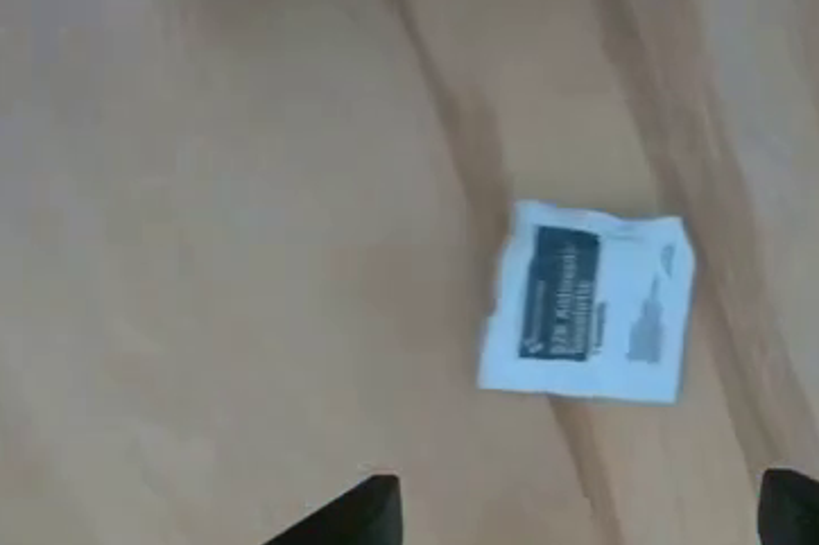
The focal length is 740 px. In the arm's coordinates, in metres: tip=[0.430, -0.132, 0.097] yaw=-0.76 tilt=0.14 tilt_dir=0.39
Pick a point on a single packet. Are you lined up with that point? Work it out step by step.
Single packet: pixel (584, 306)
Going straight down, the gripper lands at: (527, 363)
Offset right in the image ≈ 0.016 m
Offset up in the image ≈ 0.015 m
Image right, in the arm's axes = (cos(yaw), sin(yaw)) = (cos(-0.76), sin(-0.76)) = (0.725, -0.689)
Image up, in the arm's axes = (-sin(yaw), cos(yaw)) = (0.689, 0.725)
Move = offset right · image right + offset up · image up = 0.016 · (0.725, -0.689) + 0.015 · (0.689, 0.725) = (0.022, 0.000) m
New position = tip + move = (0.430, -0.132) + (0.022, 0.000) = (0.452, -0.132) m
Length of the move = √(0.022² + 0.000²) = 0.022 m
Lined up (within 0.02 m)? 0.022 ≥ 0.02, so no
